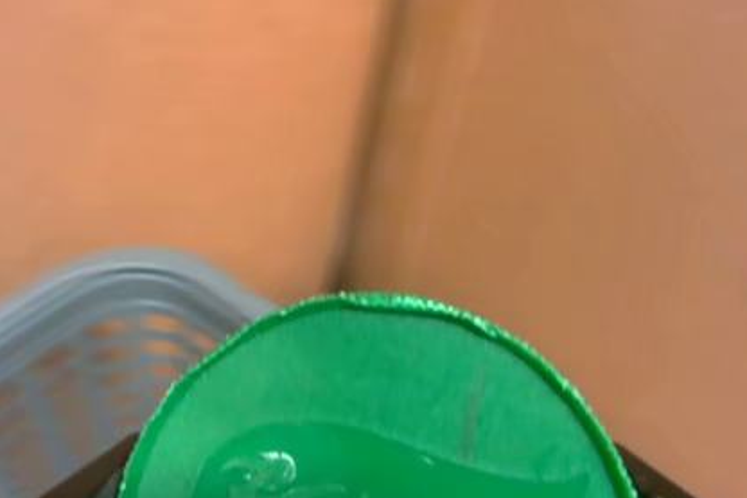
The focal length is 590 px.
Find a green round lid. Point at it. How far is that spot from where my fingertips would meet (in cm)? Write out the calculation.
Where the fingertips would meet: pixel (365, 469), depth ≈ 9.5 cm
Green round lid: pixel (372, 450), depth ≈ 7.5 cm
Forward = object depth − fingertip depth = 7.5 − 9.5 = -2.0 cm
Right of the fingertips ≈ 0.1 cm
Down from the fingertips ≈ -1.0 cm
Total distance = √(forward² + right² + down²) = √((-2.0)² + 0.1² + (-1.0)²) = 2.2 cm
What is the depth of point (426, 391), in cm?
7.7
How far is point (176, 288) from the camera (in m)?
0.349
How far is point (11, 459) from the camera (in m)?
0.345
